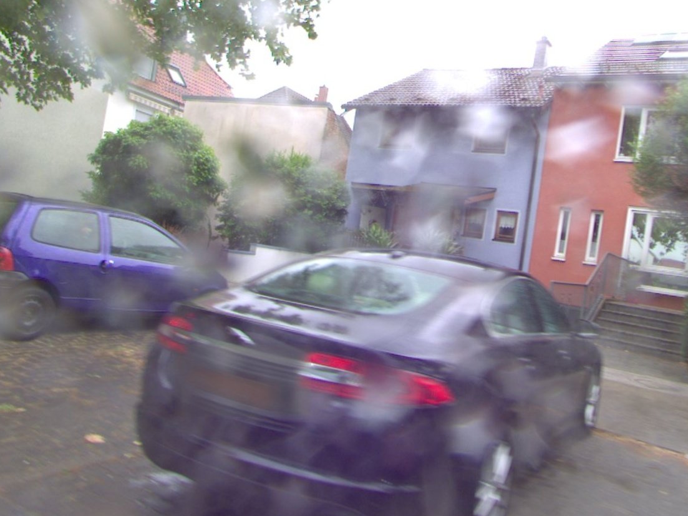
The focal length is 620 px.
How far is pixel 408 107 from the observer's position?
62.7ft

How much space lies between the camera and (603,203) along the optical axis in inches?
634

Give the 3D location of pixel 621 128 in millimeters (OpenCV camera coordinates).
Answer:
(7561, -3390, 16005)

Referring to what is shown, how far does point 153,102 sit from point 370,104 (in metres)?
14.8

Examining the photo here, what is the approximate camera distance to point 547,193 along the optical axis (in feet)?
56.0

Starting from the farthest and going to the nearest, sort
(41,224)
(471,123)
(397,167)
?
(397,167) > (471,123) > (41,224)

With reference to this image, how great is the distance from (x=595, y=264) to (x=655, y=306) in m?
1.85

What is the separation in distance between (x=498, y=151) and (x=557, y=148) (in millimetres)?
1840

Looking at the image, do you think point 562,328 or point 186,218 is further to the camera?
point 186,218

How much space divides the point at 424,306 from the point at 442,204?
16.1 meters

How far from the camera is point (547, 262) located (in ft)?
55.6

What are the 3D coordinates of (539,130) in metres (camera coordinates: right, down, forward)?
(5.69, -3.58, 17.28)

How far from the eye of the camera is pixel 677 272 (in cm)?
1475

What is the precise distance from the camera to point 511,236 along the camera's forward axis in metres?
19.3

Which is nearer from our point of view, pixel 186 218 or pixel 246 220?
pixel 246 220

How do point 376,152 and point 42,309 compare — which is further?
point 376,152

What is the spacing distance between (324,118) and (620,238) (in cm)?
1168

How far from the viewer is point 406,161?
1997 cm

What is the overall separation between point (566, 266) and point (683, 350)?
5.27m

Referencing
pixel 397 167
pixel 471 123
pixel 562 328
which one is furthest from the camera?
pixel 397 167

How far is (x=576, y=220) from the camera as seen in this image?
54.2ft

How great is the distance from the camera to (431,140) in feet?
63.9

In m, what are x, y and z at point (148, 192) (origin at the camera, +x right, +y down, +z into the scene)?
(-6.10, -2.00, 20.16)
